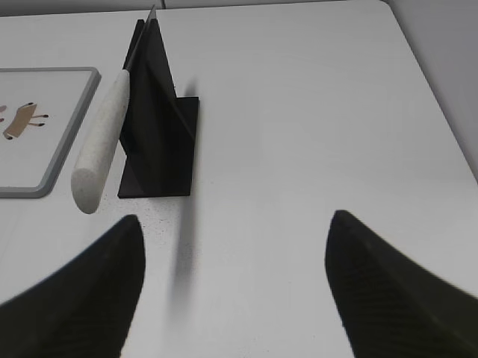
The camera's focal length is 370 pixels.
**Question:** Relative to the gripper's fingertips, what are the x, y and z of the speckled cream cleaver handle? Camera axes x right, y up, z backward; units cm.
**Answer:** -9.5, 3.0, -12.2

